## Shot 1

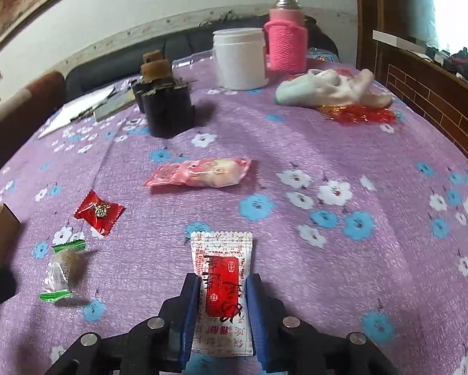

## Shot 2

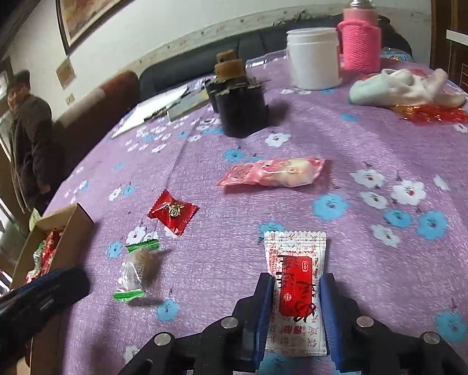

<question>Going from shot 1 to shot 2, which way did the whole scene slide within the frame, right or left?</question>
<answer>right</answer>
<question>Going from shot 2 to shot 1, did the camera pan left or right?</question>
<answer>right</answer>
